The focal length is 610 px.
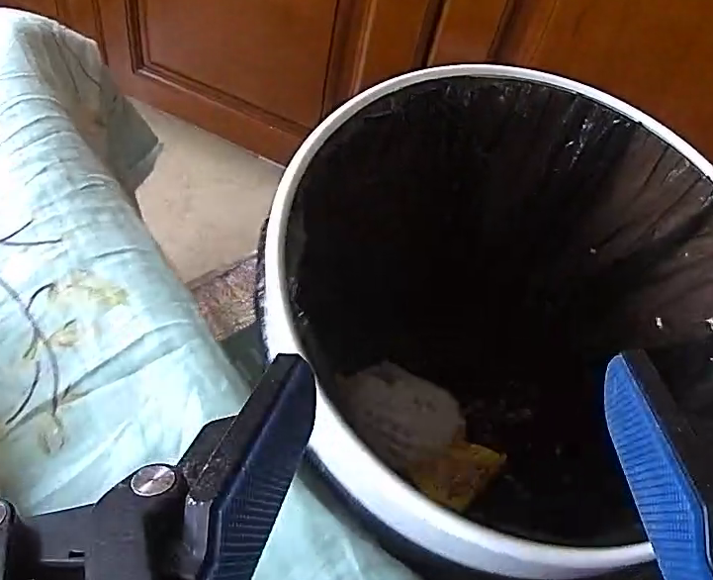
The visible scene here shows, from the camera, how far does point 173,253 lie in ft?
2.450

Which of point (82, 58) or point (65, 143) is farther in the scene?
point (82, 58)

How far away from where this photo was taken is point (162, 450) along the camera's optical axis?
6.63 inches

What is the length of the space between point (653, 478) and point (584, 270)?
22.6cm

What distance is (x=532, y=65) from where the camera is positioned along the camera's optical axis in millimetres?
521

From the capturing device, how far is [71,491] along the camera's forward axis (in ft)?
0.524

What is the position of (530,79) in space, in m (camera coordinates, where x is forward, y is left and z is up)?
(0.242, -0.073, 0.089)

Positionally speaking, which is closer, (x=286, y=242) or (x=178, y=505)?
(x=178, y=505)

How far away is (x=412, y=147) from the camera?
24.8cm

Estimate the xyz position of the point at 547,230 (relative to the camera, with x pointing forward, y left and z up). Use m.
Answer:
(0.295, -0.095, 0.029)

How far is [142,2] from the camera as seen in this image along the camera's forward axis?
0.665 m

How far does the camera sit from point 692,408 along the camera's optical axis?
0.771 ft

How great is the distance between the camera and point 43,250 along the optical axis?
0.645 feet

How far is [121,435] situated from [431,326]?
0.201m

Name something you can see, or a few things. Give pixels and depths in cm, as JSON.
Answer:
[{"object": "white trash bin", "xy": [296, 190], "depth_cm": 19.2}, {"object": "pale green cloth", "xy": [20, 171], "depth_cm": 21.1}]

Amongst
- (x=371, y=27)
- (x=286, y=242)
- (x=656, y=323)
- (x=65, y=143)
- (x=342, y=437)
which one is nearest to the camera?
(x=342, y=437)

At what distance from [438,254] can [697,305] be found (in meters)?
0.130

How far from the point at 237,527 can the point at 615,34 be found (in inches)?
20.05
